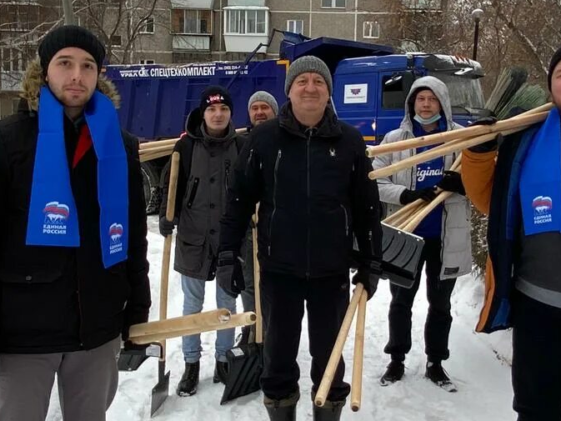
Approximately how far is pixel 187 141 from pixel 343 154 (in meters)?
1.50

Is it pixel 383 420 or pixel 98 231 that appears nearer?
pixel 98 231

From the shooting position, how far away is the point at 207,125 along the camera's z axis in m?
3.84

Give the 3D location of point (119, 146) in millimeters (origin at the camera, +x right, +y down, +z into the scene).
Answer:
(-577, -233, 2205)

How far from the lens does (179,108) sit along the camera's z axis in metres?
11.3

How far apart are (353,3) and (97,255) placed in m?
37.2

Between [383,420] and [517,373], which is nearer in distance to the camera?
[517,373]

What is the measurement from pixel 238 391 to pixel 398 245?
55.1 inches

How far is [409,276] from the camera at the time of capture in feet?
10.2

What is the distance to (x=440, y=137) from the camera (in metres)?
2.93

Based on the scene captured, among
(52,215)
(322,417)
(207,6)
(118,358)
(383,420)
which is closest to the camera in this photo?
(52,215)

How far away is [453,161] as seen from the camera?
154 inches

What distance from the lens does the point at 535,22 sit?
13.4m

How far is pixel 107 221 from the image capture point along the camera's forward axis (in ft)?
7.03

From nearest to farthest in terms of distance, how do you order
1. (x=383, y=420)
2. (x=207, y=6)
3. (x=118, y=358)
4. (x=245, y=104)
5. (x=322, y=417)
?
(x=118, y=358) → (x=322, y=417) → (x=383, y=420) → (x=245, y=104) → (x=207, y=6)

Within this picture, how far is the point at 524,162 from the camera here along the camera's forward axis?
237cm

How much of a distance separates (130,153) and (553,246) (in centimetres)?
165

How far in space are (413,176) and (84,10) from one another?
22720 millimetres

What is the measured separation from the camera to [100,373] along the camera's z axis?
2.25m

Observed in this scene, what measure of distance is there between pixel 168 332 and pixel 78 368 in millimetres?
332

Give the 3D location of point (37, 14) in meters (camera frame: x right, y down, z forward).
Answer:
(-10.85, -8.77, 27.21)

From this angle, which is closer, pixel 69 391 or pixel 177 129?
pixel 69 391

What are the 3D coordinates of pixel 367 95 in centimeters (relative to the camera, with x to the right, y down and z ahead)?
(133, -177, 925)
